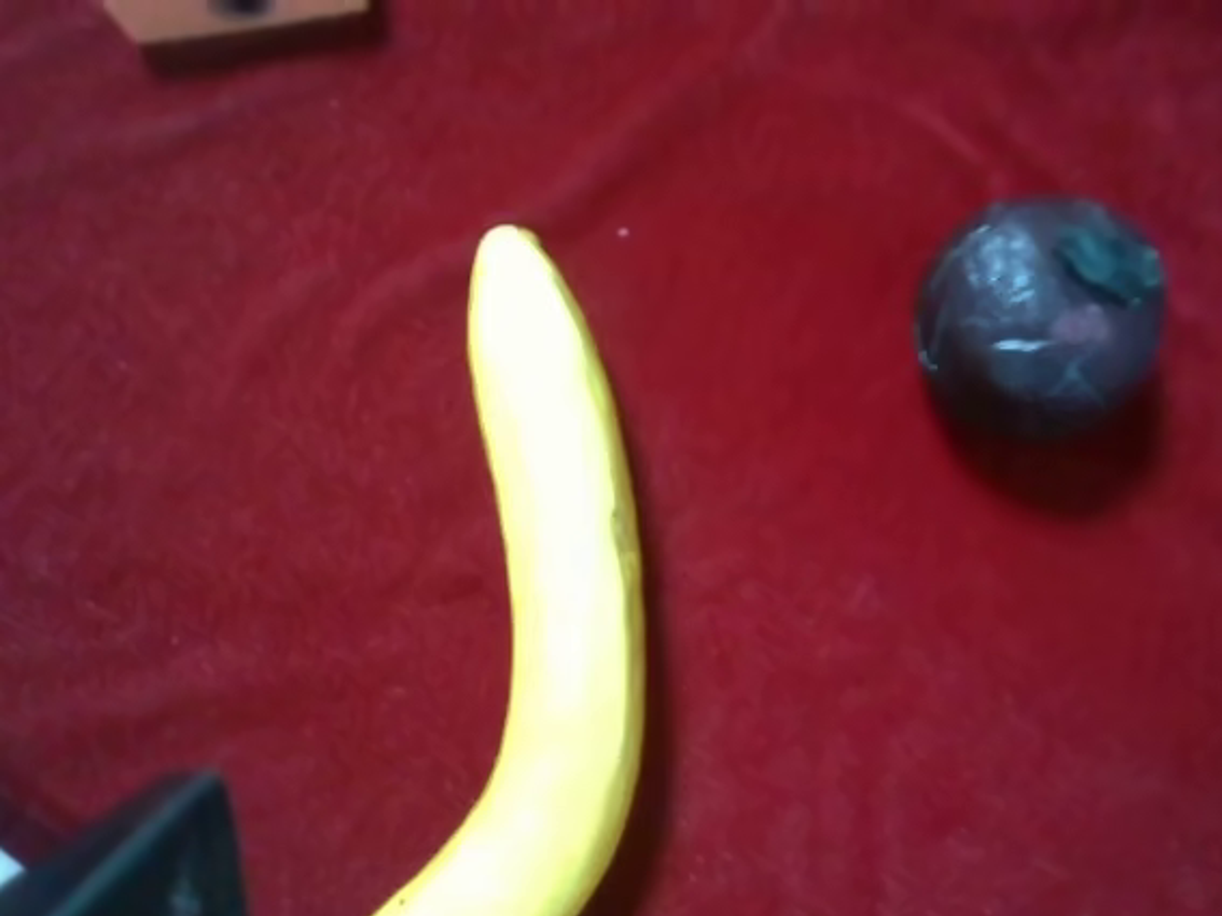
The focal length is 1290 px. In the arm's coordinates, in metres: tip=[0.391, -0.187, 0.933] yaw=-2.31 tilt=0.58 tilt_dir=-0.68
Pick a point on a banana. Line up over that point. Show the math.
Banana: pixel (509, 882)
Spot straight below the gripper: (740, 799)
Error right in the picture ~ -0.052 m
Error up in the picture ~ -0.017 m
Picture right, in the arm's axes = (cos(yaw), sin(yaw)) = (cos(-2.31), sin(-2.31)) = (-0.674, -0.739)
Picture up, in the arm's axes = (-sin(yaw), cos(yaw)) = (0.739, -0.674)
Move = error right * picture right + error up * picture up = -0.052 * (-0.674, -0.739) + (-0.017) * (0.739, -0.674) = (0.022, 0.050) m
New position = tip + move = (0.391, -0.187) + (0.022, 0.050) = (0.413, -0.137) m
Distance to move = sqrt(0.022**2 + 0.050**2) = 0.055 m
Lined up already (within 0.02 m)? 0.055 >= 0.02, so no
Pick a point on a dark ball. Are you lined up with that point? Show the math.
Dark ball: pixel (1042, 302)
Spot straight below the gripper: (740, 799)
Error right in the picture ~ 0.070 m
Error up in the picture ~ 0.110 m
Picture right, in the arm's axes = (cos(yaw), sin(yaw)) = (cos(-2.31), sin(-2.31)) = (-0.674, -0.739)
Picture up, in the arm's axes = (-sin(yaw), cos(yaw)) = (0.739, -0.674)
Move = error right * picture right + error up * picture up = 0.070 * (-0.674, -0.739) + 0.110 * (0.739, -0.674) = (0.034, -0.126) m
New position = tip + move = (0.391, -0.187) + (0.034, -0.126) = (0.425, -0.313) m
Distance to move = sqrt(0.034**2 + (-0.126)**2) = 0.131 m
Lined up (within 0.02 m)? 0.131 >= 0.02, so no
